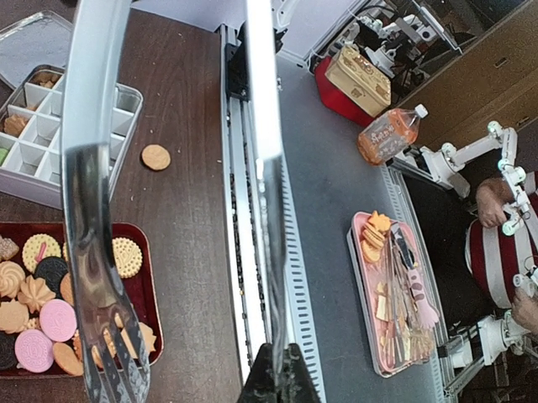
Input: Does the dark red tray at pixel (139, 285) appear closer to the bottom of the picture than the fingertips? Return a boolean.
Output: False
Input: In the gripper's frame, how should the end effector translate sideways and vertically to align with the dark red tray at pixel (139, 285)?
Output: 16.3cm to the left; 11.5cm down
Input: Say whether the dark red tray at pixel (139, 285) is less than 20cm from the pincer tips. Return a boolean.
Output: False
